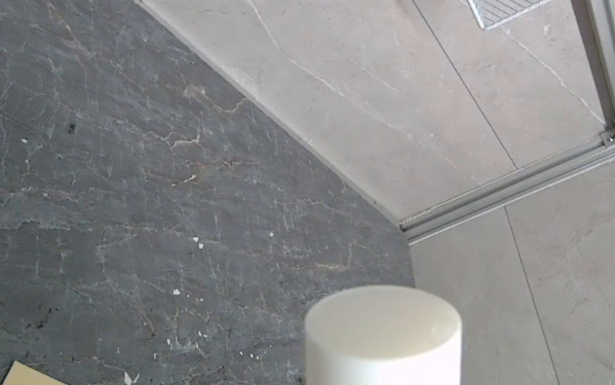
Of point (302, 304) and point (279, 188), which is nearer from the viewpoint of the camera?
point (302, 304)

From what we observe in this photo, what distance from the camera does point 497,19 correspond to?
0.432 meters

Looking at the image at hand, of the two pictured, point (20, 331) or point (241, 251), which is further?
point (241, 251)

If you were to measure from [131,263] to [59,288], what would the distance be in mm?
57

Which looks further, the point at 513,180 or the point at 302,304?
the point at 513,180

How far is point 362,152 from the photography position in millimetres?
759

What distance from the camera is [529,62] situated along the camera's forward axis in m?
0.627

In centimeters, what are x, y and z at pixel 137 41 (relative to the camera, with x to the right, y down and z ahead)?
(-15.6, -13.5, 49.3)

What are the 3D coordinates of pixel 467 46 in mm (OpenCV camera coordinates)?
(211, -178, 605)

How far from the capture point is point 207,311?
438 millimetres

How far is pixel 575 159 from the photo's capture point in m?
0.771

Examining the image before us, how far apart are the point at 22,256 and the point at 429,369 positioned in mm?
334

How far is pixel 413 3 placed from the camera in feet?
1.824

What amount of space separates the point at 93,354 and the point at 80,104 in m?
0.181

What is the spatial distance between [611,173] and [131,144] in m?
0.717

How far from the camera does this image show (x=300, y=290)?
557 mm

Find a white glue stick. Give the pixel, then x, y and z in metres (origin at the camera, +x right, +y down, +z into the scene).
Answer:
[382, 374], at (0.010, 0.022, 0.062)

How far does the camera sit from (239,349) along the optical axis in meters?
0.450
